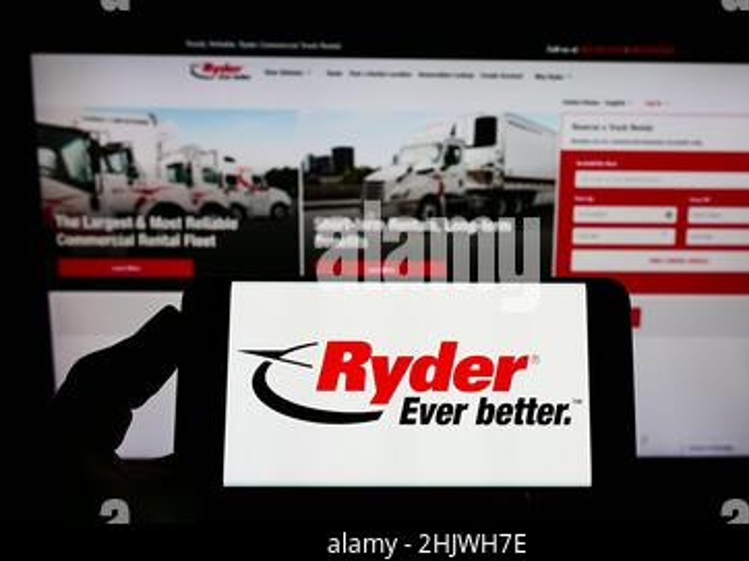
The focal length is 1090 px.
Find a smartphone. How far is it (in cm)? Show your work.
Pixel: (404, 388)
Edge pixels: (181, 392), (632, 384)
Apparent size = √((632 - 181)² + (392 - 384)²) = 451 px
Actual size ≈ 14.7 cm
Distance = focal length · actual size / apparent size = 1090 · 14.7 / 451 = 35.5 cm
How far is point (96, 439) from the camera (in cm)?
37.3
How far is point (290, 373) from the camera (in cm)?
35.6
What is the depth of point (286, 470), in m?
0.355
